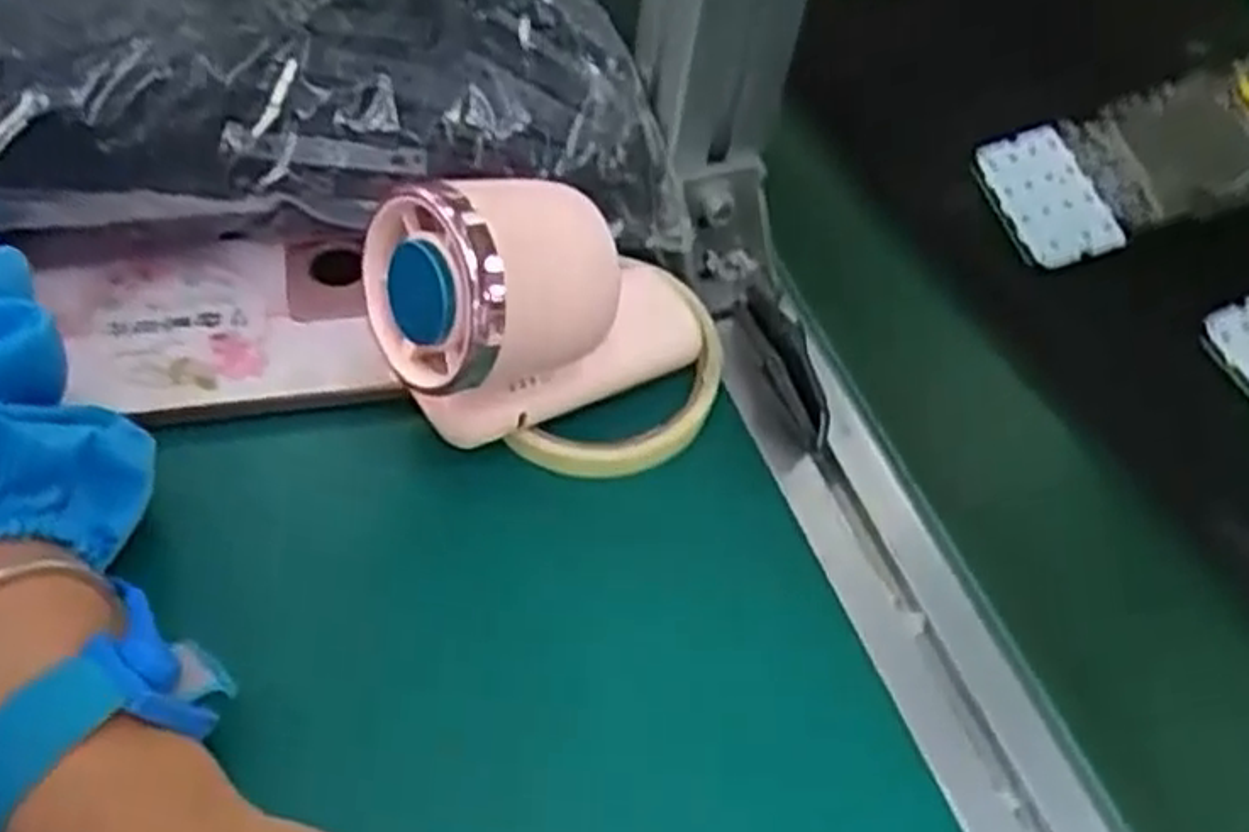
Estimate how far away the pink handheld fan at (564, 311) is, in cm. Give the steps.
Endpoints: (371, 332), (716, 332)
Actual span ≈ 10.7 cm
Apparent span = 716 − 371 = 345 px
Focal length ≈ 1110 px
Depth = focal length × actual span / apparent span = 1110 × 10.7 / 345 = 34.4 cm
